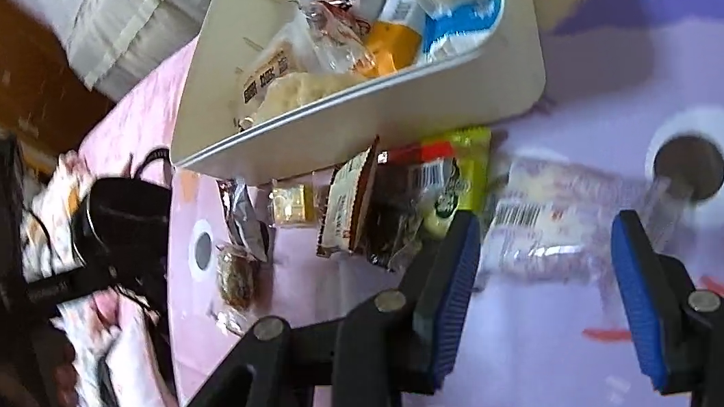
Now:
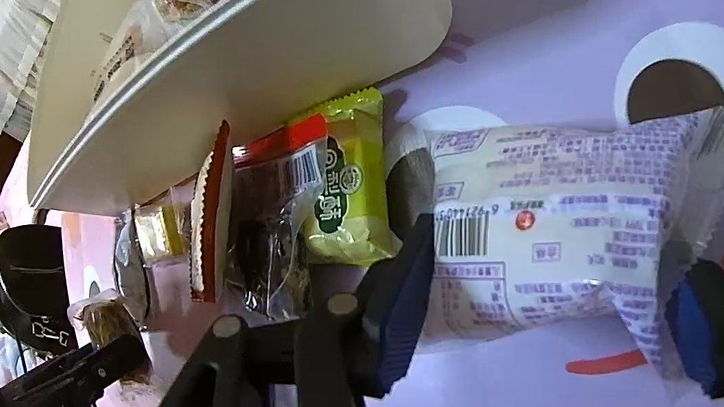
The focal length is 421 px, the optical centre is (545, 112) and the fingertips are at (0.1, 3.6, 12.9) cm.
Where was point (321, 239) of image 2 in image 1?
[436, 222]
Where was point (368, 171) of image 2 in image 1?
[475, 182]
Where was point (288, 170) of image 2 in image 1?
[417, 174]
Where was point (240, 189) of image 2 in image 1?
[376, 181]
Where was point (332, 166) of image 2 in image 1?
[451, 176]
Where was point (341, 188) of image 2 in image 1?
[455, 191]
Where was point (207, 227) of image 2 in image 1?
[355, 203]
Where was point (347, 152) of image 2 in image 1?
[462, 168]
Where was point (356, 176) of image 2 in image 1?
[467, 184]
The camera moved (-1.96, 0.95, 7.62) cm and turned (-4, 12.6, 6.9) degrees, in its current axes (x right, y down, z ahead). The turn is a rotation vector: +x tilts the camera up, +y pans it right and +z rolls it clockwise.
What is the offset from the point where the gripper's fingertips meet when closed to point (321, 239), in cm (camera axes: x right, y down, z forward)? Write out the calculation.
In image 1: (436, 222)
Lens distortion: too large to triangulate
Estimated depth ≈ 13.6 cm
Right of the camera ≈ -8.3 cm
Down from the camera ≈ 4.7 cm
From the fingertips = (right, down, depth) − fingertips = (-8.3, 4.7, 13.6) − (0.1, 3.6, 12.9) = (-8.4, 1.1, 0.7) cm
Between the fingers? no
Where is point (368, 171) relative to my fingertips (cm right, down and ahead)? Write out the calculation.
In image 1: (475, 182)
Lens distortion: too large to triangulate
Estimated depth ≈ 14.7 cm
Right of the camera ≈ -6.6 cm
Down from the camera ≈ 2.2 cm
From the fingertips = (right, down, depth) − fingertips = (-6.6, 2.2, 14.7) − (0.1, 3.6, 12.9) = (-6.7, -1.4, 1.8) cm
Between the fingers? no
